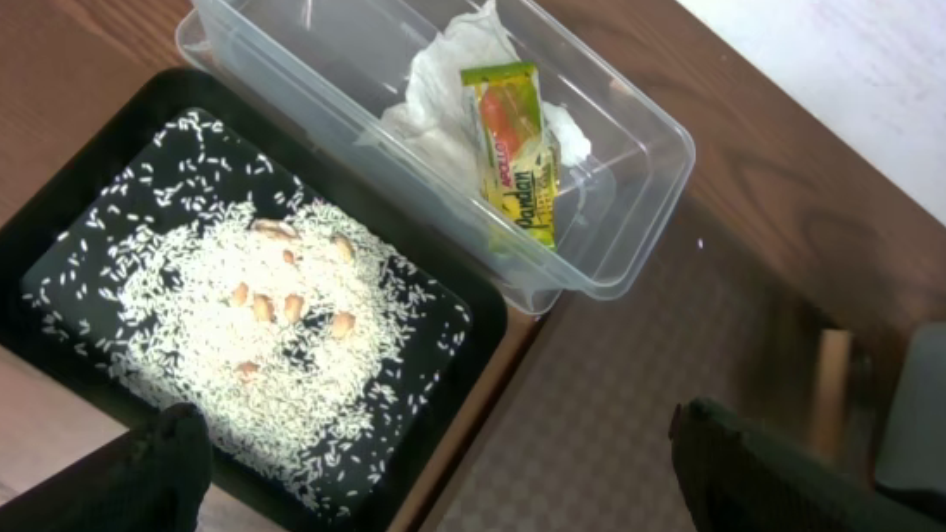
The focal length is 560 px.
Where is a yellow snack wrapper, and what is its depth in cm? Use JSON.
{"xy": [520, 156], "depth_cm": 39.5}
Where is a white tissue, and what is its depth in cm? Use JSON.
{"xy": [427, 121], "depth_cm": 40.3}
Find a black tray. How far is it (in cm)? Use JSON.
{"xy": [21, 254], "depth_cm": 32.8}
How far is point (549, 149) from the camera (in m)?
0.385
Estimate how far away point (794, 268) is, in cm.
50.3
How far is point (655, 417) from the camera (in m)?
0.430
